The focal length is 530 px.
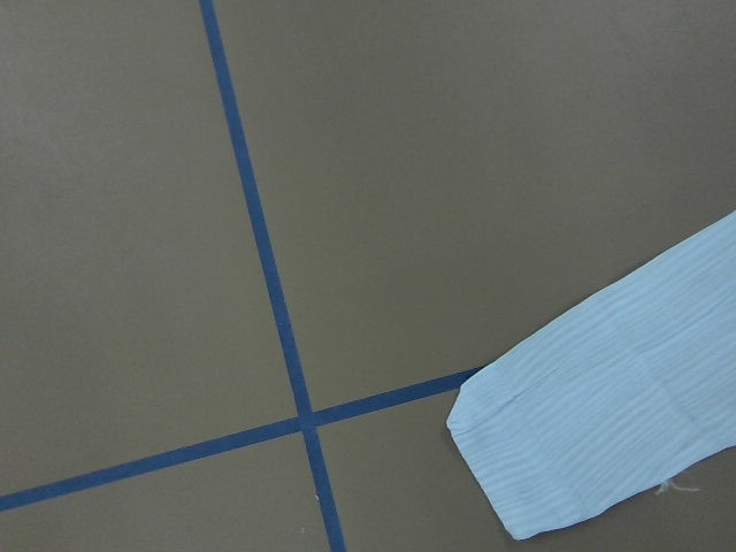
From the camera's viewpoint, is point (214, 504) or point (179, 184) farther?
point (179, 184)

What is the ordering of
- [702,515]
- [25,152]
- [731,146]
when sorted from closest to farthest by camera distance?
1. [702,515]
2. [731,146]
3. [25,152]

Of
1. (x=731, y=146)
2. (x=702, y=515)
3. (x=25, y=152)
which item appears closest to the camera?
(x=702, y=515)

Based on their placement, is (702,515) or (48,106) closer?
(702,515)

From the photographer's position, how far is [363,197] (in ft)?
1.23

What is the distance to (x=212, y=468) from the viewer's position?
0.36 meters

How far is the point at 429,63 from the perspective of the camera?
0.38 meters

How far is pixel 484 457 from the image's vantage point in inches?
13.67

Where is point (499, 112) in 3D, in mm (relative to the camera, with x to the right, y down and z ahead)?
(91, -117, 373)

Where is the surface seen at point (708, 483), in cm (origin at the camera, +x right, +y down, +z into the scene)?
(21.5, 12.9, 33.7)

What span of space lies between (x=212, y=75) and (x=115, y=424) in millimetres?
258

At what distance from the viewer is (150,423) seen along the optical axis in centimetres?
36.5

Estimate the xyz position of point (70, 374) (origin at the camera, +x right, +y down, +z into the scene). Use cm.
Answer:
(-20.9, 6.7, 37.4)

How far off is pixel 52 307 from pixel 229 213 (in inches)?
5.65

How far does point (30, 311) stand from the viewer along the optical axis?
0.38m

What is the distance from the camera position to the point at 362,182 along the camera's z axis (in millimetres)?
375

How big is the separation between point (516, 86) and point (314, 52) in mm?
147

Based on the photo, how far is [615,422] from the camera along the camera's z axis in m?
0.34

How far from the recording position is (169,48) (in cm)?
39.7

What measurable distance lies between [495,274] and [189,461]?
9.50 inches

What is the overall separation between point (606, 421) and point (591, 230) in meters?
0.12

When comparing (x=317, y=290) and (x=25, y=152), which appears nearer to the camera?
(x=317, y=290)

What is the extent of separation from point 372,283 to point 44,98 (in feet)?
0.93
